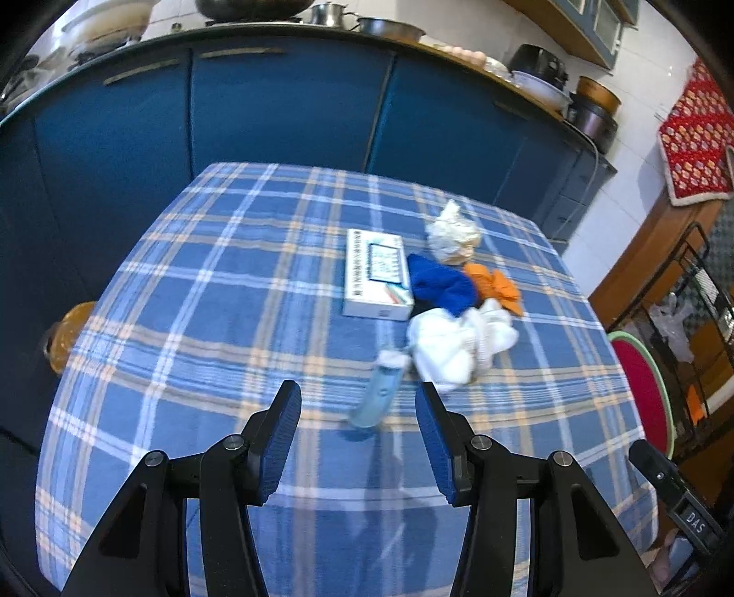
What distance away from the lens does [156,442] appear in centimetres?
12.4

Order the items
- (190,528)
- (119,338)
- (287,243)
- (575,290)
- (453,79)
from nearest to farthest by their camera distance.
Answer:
(190,528) → (119,338) → (287,243) → (575,290) → (453,79)

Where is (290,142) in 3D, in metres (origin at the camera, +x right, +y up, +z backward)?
(-0.142, 0.343, -0.482)

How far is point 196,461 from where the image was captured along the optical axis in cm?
6.7

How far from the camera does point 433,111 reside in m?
0.513

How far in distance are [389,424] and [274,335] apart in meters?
0.098

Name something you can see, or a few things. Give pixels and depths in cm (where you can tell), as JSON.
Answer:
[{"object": "pale blue tube", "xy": [378, 394], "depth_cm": 16.4}, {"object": "orange wad", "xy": [496, 283]}, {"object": "round wooden stool", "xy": [69, 335]}, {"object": "cream paper ball", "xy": [452, 234], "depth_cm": 24.7}, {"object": "blue plaid table", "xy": [229, 294], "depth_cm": 20.7}, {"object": "flat white box", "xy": [376, 280], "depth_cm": 21.8}]

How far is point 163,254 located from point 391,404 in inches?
9.57

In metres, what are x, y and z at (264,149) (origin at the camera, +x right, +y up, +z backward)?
(-0.193, 0.328, -0.472)

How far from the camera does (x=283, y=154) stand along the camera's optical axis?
0.497 metres

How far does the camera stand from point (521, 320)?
251mm

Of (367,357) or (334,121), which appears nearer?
(367,357)

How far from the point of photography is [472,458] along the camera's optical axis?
7.0 centimetres

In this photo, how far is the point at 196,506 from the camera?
10.8 centimetres

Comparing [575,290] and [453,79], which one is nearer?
[575,290]

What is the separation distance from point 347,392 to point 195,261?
177 mm

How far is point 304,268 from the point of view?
240mm

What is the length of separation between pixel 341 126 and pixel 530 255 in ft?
1.438
